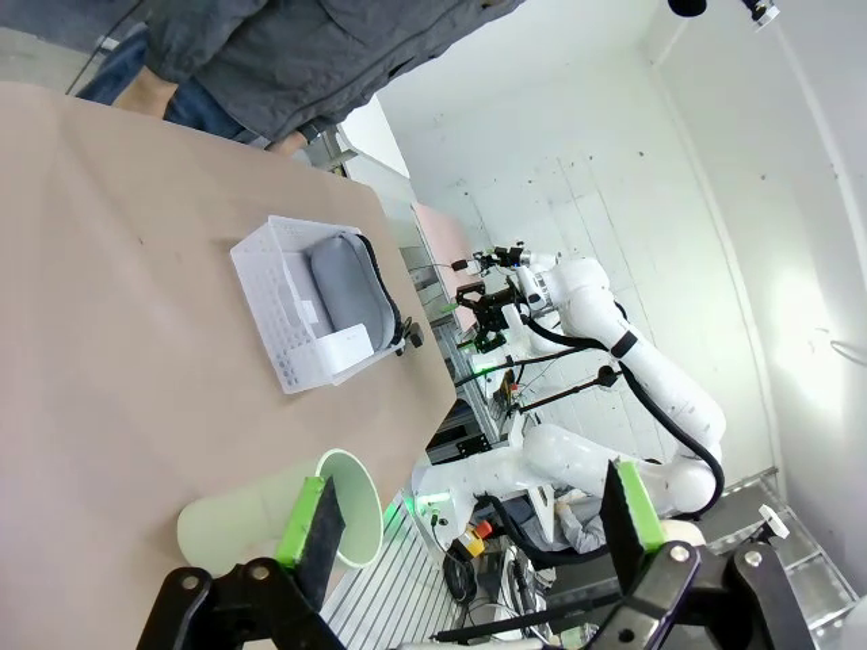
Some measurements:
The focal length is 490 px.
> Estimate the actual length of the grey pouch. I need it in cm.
Roughly 18.8 cm.
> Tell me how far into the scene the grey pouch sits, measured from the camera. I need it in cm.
Roughly 73.5 cm.
